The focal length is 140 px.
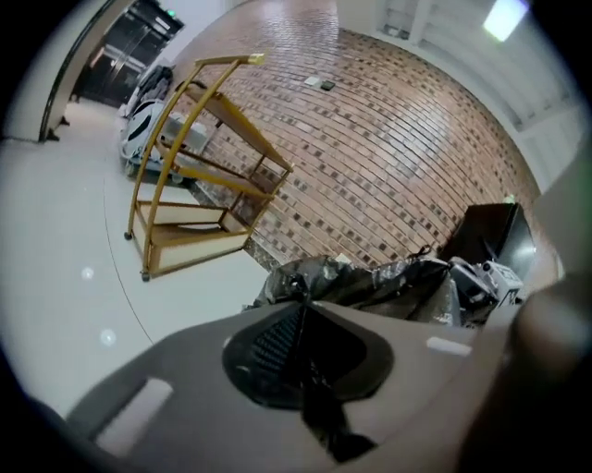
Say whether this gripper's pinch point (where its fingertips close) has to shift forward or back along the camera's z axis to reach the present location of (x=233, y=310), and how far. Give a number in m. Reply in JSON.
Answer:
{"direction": "forward", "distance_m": 0.449}

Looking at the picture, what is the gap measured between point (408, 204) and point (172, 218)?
4.593 feet

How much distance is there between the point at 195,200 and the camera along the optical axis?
44.25 inches

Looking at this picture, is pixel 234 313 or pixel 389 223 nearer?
pixel 234 313

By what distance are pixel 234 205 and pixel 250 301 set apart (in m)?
0.694

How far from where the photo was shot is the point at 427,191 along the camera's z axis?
69.8cm

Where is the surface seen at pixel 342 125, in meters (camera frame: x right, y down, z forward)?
(0.295, -0.749, 0.793)

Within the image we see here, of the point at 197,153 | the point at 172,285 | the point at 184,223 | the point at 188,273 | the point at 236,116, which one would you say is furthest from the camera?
the point at 197,153

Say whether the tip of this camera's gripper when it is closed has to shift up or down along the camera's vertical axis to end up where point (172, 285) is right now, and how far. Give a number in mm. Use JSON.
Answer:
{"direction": "down", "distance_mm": 160}

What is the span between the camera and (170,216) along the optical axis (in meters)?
0.603

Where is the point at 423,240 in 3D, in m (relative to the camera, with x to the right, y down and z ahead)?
(0.802, 0.042, 0.735)

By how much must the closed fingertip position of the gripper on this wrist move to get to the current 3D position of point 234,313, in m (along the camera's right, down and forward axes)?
(-0.301, 0.306, 0.439)

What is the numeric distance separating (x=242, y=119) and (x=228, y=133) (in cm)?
97.9

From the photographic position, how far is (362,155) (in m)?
0.787

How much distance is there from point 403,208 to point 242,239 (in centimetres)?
106.2

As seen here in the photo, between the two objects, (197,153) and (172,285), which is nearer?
(172,285)

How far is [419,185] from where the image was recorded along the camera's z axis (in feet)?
2.329

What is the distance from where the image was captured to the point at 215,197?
3.590 ft

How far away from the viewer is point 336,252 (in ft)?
2.899

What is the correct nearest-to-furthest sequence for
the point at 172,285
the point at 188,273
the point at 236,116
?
the point at 236,116, the point at 172,285, the point at 188,273

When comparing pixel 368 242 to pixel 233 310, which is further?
pixel 368 242

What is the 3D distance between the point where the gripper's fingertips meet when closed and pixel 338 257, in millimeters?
816

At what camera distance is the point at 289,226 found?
0.948 metres

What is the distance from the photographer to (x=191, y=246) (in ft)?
1.682

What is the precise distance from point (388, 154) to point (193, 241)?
3.875ft

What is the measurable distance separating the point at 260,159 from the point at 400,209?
0.988 m

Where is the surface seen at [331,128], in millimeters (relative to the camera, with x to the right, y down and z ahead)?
(220, -725, 815)
